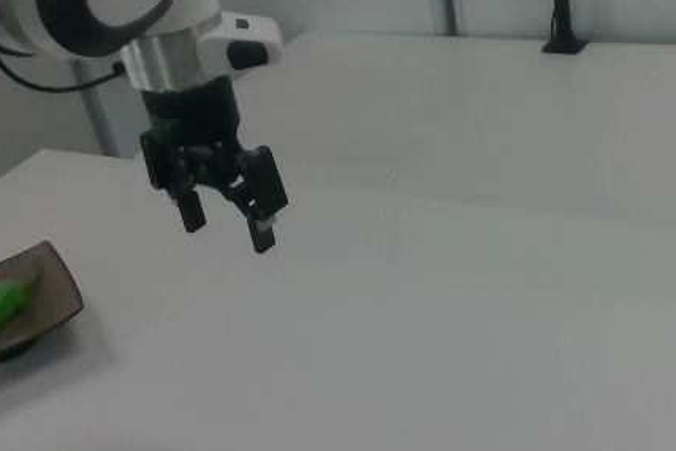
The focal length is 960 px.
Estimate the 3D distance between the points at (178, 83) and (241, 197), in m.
0.118
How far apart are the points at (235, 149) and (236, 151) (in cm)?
0.4
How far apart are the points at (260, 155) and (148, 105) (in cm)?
10.2
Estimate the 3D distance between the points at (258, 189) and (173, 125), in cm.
8.8
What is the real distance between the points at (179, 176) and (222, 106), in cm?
9.4
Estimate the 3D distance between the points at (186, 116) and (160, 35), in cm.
7.4
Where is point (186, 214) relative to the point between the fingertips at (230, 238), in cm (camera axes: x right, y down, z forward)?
-4.3, -2.3, 0.6
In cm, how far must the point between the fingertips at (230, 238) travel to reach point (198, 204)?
5.0
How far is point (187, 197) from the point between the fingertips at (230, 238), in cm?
5.7
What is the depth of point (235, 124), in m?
0.833
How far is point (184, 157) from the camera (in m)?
0.854
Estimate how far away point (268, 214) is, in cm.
83.5
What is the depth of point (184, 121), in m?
0.802
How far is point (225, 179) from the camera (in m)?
0.847
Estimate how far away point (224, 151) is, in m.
0.828
